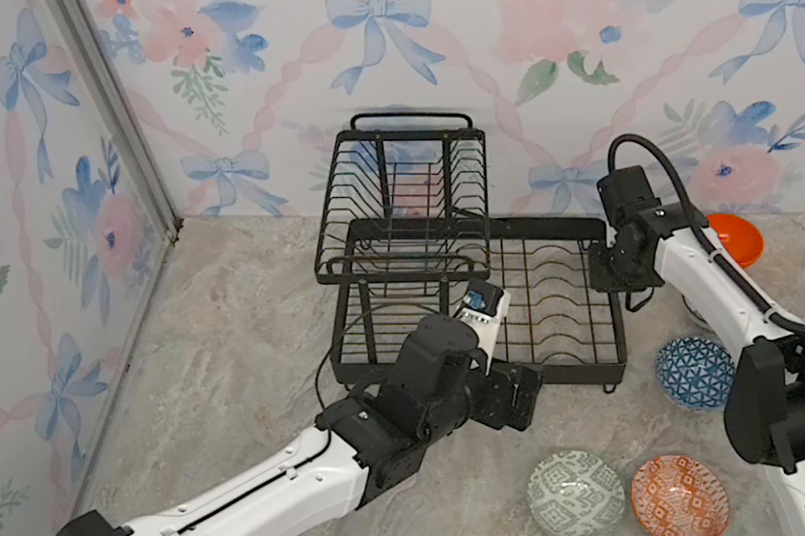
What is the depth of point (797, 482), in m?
0.675
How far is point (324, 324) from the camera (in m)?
1.089
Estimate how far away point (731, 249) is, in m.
1.126
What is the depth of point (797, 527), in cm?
67.6
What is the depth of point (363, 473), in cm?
56.8
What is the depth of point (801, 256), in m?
1.180
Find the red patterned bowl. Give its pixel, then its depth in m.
(680, 503), 0.904 m
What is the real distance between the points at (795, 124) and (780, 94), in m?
0.073
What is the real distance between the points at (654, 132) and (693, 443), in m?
0.477
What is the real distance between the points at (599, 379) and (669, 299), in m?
0.203
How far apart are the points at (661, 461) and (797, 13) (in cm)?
62.7
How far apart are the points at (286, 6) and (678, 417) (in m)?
0.772
